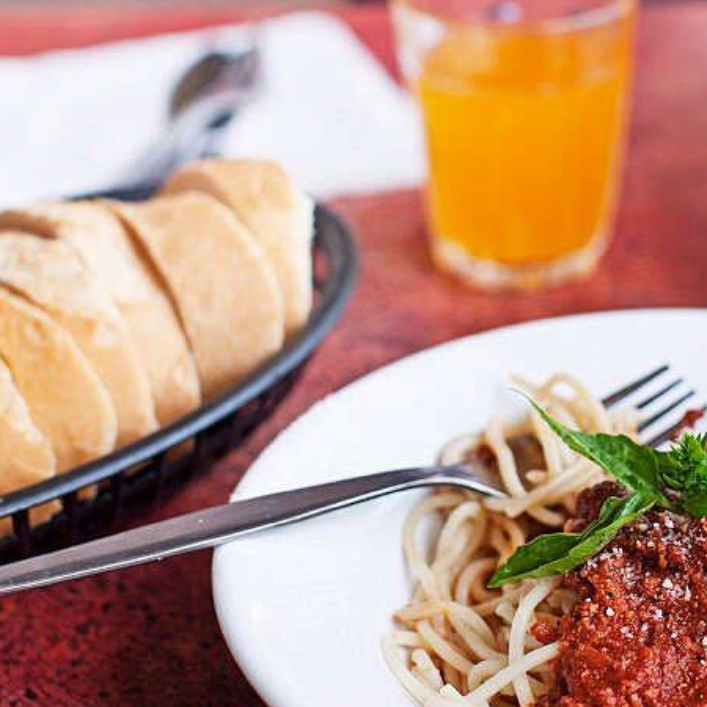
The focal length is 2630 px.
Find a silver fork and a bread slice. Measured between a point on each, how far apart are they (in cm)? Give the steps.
Silver fork: at (296, 503), depth: about 60.1 cm
Bread slice: at (124, 291), depth: about 65.8 cm
Difference across the image: about 6.8 cm
Depth difference = 65.8 - 60.1 = 5.7 cm
Straight-line distance = sqrt(difference across the image^2 + depth difference^2) = sqrt(6.8^2 + 5.7^2) = 8.9 cm
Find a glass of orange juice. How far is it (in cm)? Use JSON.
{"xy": [519, 106], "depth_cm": 78.7}
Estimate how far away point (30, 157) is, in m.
0.86
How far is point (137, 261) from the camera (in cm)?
67.2
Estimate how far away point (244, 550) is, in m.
0.59
